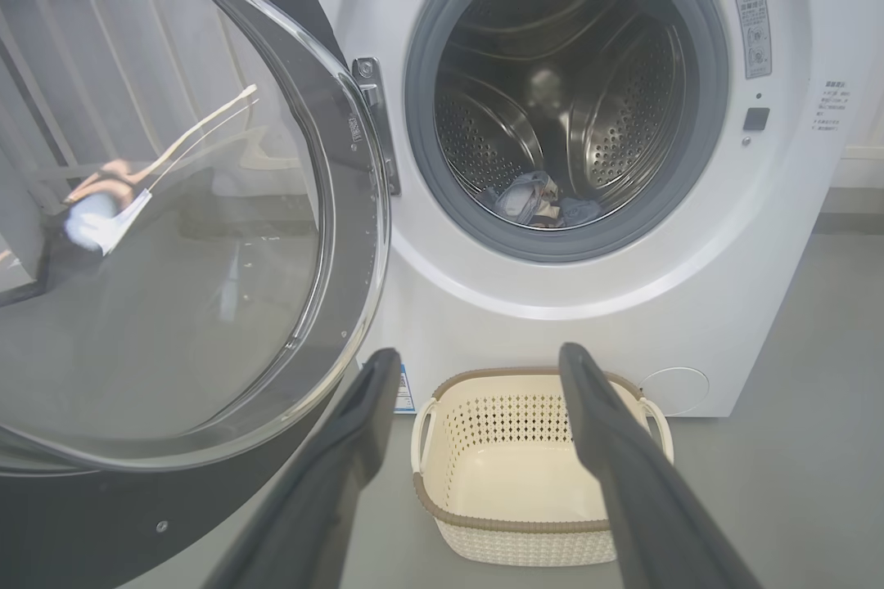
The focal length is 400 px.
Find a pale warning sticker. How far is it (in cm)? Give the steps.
Pixel: (835, 92)
Edges: (831, 131), (832, 80)
Size in pixels = √((832 − 831)² + (131 − 80)²) = 51 px
Physical size ≈ 4.7 cm
Depth = focal length × physical size / size in pixels = 400 × 4.7 / 51 = 36.9 cm
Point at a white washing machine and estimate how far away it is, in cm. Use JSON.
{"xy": [704, 95], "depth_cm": 38.7}
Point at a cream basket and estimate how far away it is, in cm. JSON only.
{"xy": [507, 489], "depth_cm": 56.5}
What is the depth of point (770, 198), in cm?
42.5
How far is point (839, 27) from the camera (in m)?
0.336
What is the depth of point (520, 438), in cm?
61.4
